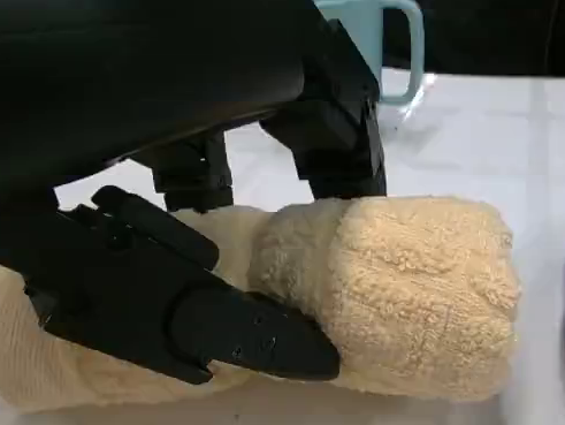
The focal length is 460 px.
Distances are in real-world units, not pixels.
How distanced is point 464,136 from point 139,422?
0.270 meters

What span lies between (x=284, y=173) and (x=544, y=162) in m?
0.166

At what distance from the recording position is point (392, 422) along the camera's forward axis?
148 millimetres

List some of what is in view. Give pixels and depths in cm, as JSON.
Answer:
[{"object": "roll", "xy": [397, 294], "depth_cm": 10.9}]

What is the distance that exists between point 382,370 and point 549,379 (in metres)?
0.078

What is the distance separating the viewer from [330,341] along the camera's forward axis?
0.115 meters

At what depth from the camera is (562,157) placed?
0.893 ft

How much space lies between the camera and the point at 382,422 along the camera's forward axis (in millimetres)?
149

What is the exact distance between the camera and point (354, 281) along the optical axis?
0.365ft

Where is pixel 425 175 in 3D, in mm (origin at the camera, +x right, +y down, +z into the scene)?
(90, -23, 280)

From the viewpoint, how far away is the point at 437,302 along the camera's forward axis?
10.8 cm

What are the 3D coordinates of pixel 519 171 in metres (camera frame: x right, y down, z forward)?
(0.144, -0.025, 0.266)

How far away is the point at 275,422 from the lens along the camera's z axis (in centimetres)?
15.6

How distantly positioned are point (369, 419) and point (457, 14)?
2.529 ft

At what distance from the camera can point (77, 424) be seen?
6.68 inches

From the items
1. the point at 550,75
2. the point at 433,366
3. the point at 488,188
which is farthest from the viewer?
the point at 550,75

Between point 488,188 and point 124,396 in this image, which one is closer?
point 124,396

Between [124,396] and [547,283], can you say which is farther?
[547,283]
